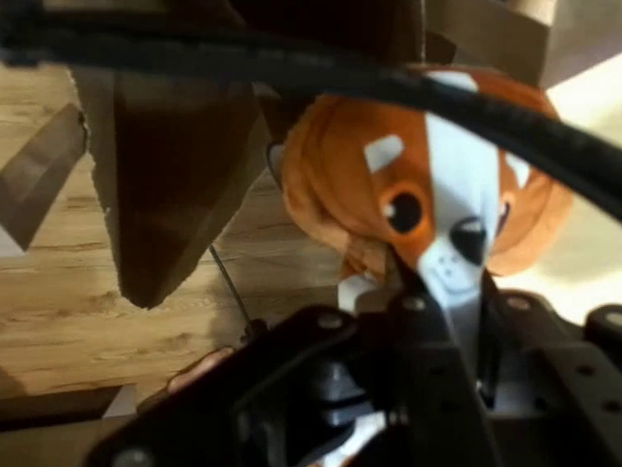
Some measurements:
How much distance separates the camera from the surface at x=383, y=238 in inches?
5.5 inches
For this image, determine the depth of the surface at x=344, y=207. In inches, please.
5.6 inches
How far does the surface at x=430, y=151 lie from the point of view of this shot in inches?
5.3 inches
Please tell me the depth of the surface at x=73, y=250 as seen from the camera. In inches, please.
51.3 inches
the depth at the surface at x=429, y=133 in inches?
5.3 inches
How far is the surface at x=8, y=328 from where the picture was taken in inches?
55.5 inches
